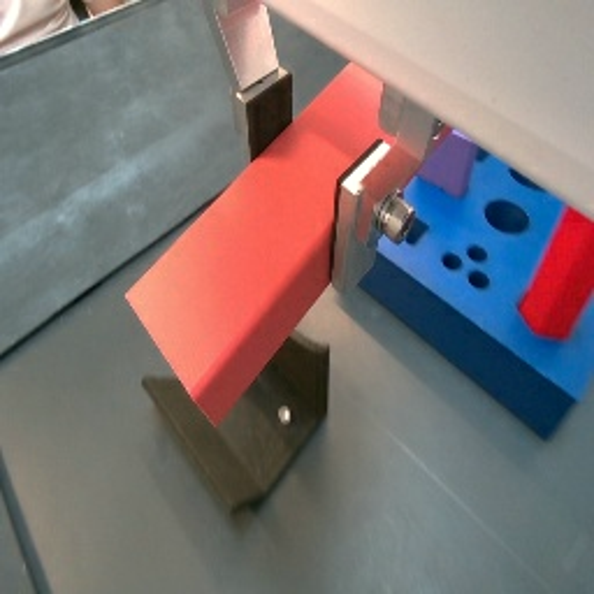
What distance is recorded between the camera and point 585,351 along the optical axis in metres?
0.280

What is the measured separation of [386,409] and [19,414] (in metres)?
0.340

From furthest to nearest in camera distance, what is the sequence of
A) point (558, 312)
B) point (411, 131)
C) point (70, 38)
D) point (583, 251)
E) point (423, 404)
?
point (70, 38) → point (423, 404) → point (558, 312) → point (583, 251) → point (411, 131)

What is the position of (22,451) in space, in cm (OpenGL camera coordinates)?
(-23.8, -10.3, -31.8)

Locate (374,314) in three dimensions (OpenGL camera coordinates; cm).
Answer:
(8.7, -1.4, -37.5)

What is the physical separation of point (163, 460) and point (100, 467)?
5.4 cm

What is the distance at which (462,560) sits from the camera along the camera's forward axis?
25.5 cm

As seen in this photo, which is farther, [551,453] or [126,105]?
[126,105]

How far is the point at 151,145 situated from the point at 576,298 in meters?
0.454

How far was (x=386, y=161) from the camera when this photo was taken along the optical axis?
4.55 inches

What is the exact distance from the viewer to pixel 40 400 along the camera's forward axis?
344mm

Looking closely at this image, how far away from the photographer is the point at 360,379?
33.7cm

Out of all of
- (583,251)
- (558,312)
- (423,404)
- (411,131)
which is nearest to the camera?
(411,131)

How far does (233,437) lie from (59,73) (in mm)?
378

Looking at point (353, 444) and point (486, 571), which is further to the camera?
point (353, 444)

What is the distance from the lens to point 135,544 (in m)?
0.274

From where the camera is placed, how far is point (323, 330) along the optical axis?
36.8cm

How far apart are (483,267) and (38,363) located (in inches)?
17.43

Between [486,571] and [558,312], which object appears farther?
[558,312]

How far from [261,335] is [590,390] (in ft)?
1.120

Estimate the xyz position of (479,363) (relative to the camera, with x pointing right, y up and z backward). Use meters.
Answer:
(0.165, -0.043, -0.314)

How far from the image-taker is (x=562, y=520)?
265 mm

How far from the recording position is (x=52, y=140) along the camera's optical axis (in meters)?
0.408
